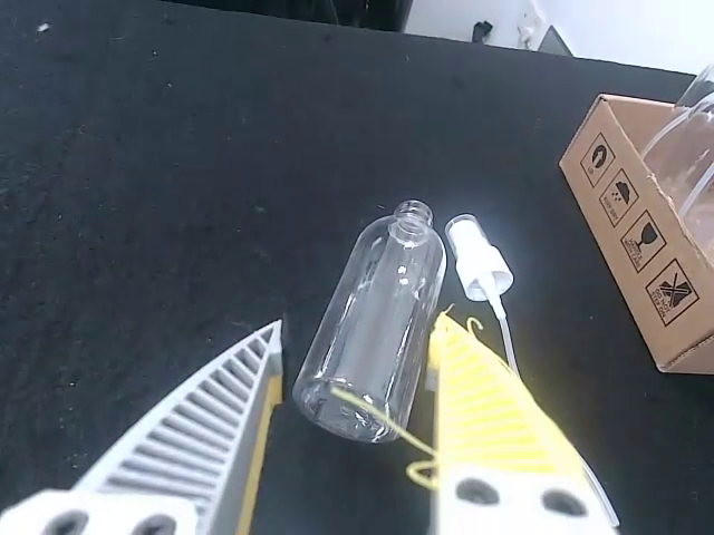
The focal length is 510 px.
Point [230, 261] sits 25cm from the camera.
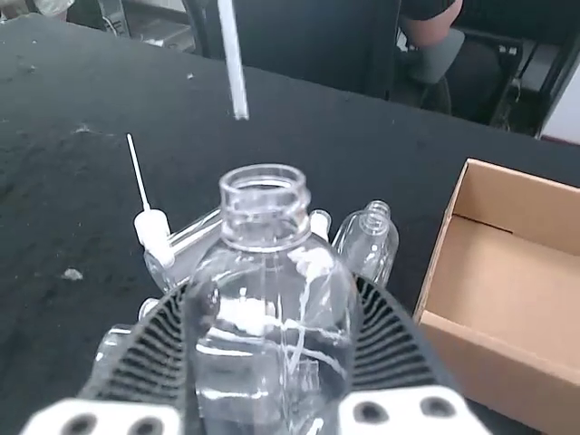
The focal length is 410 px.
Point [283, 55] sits 74cm from the camera.
